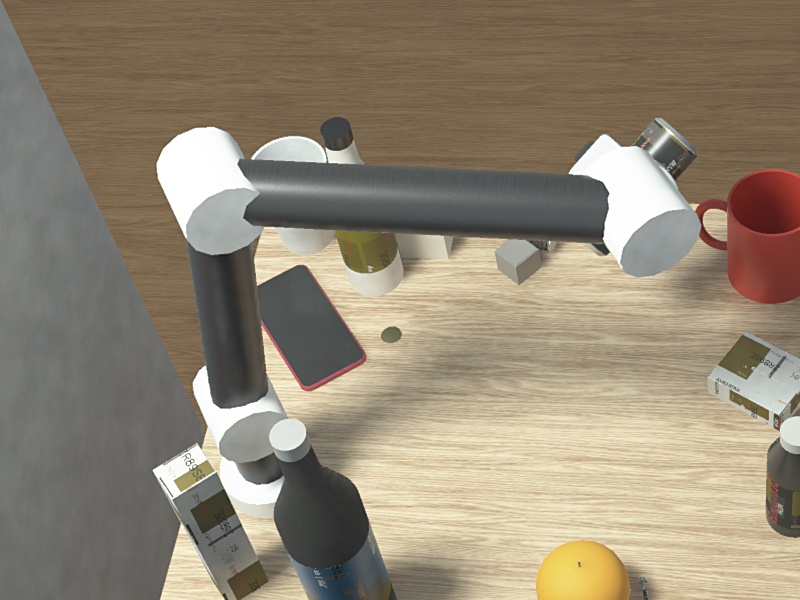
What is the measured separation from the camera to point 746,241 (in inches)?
62.16

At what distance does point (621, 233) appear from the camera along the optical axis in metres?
1.224

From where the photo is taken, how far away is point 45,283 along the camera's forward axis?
1.798 meters

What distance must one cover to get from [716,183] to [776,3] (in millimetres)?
493

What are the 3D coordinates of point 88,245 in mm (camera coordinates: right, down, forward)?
(-370, -65, 1908)

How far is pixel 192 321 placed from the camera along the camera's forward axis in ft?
9.718

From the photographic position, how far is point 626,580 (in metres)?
1.418

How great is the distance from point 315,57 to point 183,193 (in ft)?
6.976

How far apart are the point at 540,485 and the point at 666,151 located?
34.3cm

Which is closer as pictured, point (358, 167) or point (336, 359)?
point (358, 167)

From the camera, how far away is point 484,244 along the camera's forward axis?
5.746 feet

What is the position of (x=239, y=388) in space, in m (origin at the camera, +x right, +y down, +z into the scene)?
(-0.144, 0.080, 1.444)

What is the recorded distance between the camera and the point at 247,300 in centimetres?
137.0

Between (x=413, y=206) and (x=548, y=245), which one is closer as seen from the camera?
(x=413, y=206)

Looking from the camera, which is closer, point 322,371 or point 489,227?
point 489,227

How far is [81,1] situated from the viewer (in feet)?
11.773

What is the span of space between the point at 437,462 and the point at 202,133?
1.515 ft
